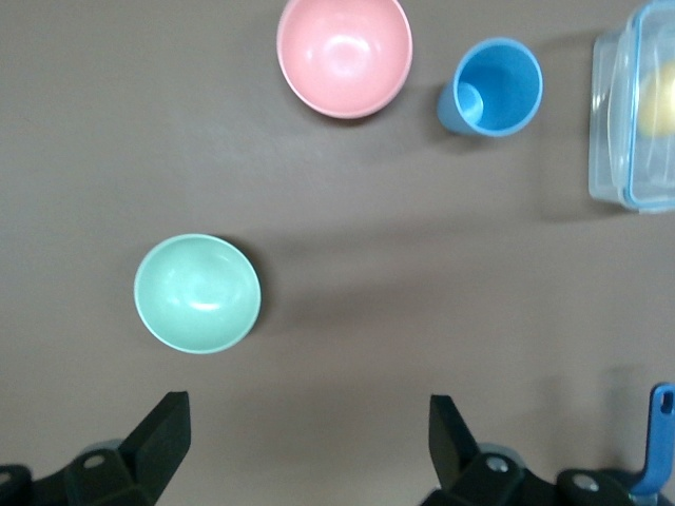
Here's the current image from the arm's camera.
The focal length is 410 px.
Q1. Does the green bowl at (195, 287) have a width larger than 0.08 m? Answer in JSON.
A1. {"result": true}

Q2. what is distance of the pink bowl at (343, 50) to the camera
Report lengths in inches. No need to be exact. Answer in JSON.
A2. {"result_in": 18}

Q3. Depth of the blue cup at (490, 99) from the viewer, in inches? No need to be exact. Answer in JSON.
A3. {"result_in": 18}

